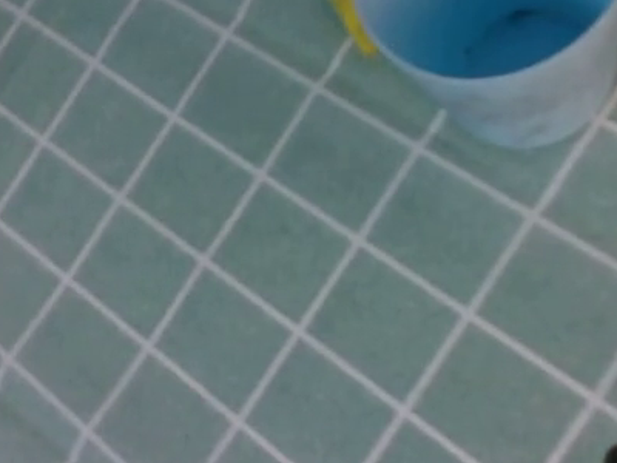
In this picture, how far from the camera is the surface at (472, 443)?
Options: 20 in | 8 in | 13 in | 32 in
13 in
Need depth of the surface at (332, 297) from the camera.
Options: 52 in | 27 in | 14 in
14 in
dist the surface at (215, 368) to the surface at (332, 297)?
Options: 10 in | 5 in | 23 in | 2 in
2 in
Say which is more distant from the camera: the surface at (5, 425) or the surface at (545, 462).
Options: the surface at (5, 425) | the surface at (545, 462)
the surface at (5, 425)
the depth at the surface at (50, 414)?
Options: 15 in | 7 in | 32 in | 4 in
15 in
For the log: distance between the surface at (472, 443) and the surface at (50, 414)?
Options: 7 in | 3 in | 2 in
7 in
